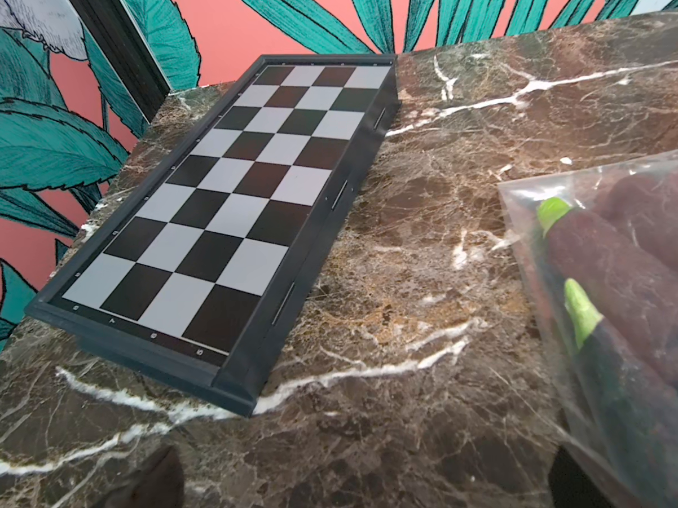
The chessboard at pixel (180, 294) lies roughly 0.13 meters from the fingertips.
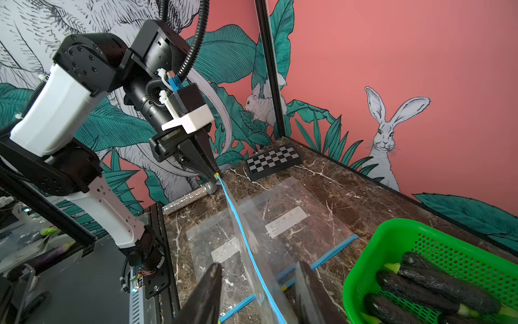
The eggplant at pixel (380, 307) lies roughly 0.42 meters from the fingertips.
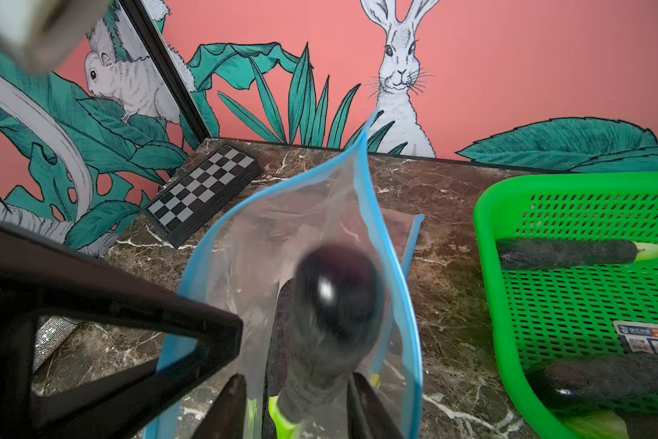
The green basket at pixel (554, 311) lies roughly 0.37 meters from the fingertips.
